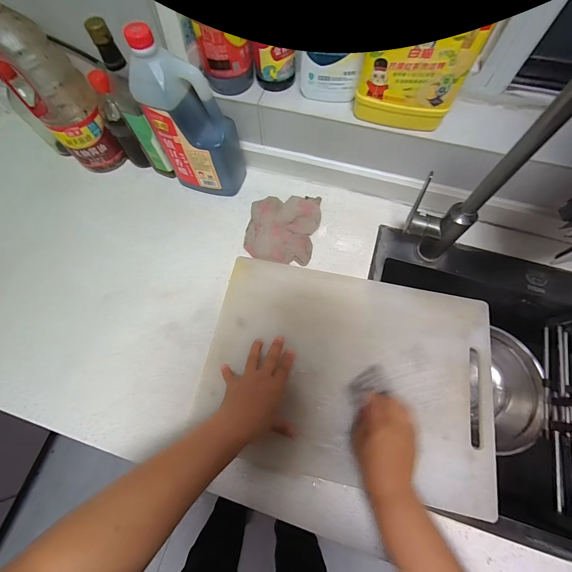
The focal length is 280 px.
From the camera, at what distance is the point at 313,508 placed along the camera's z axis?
1.301 ft

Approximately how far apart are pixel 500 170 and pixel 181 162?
49.6 cm

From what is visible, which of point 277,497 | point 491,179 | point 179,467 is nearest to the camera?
point 179,467

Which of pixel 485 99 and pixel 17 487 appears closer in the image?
pixel 485 99

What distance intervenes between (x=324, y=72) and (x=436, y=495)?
2.144ft

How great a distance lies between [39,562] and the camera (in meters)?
0.20

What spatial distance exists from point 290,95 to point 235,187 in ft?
0.64

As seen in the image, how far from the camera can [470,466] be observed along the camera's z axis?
39.7cm

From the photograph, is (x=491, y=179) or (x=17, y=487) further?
(x=17, y=487)

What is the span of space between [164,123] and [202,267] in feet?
0.79

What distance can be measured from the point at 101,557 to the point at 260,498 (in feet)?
0.76

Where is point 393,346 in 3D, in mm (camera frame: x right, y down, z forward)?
(177, 100, 459)

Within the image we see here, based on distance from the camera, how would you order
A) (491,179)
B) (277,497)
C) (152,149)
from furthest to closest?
(152,149) > (277,497) > (491,179)

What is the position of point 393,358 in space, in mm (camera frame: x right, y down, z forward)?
(174, 118, 450)

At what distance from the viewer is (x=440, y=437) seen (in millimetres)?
409

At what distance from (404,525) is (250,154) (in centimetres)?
64.7

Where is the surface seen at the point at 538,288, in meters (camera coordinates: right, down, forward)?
(0.460, 0.005, 0.505)

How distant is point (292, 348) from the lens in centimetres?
45.6

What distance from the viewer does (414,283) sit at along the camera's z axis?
23.01 inches

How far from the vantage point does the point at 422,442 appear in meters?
0.41

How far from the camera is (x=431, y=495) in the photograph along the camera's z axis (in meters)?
0.38

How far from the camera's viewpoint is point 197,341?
473mm

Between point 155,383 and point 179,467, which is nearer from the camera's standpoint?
point 179,467
